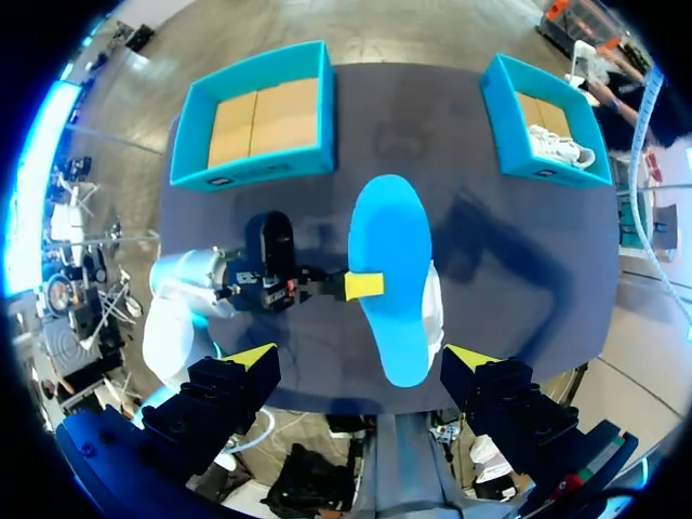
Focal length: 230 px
How do the insole near 391,276 and the spot at pixel 333,362 compare, which is closer to the camera? -> the insole near 391,276
Which is more close to camera, the spot at pixel 198,294 or the spot at pixel 324,241? -> the spot at pixel 198,294
How far do you reckon the spot at pixel 198,294 is from the insole near 391,276? -> 22.8 centimetres
